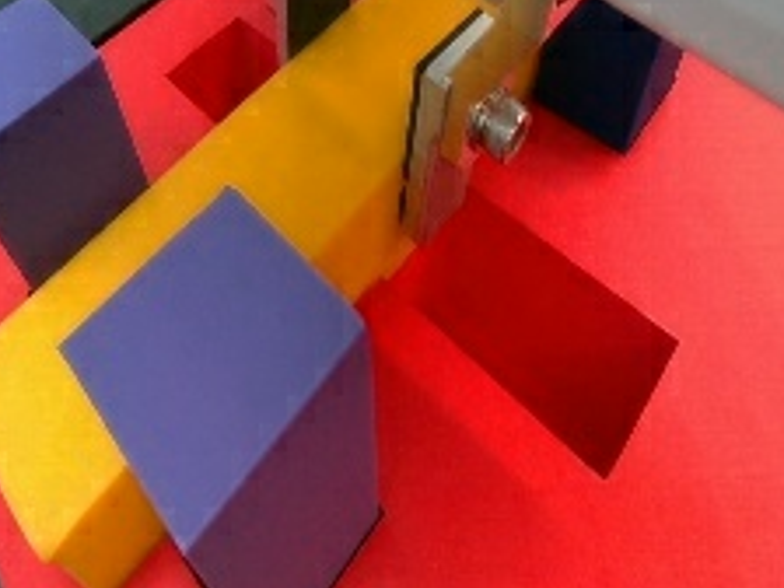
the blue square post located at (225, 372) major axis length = 2.2 in
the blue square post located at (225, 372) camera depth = 2.8 in
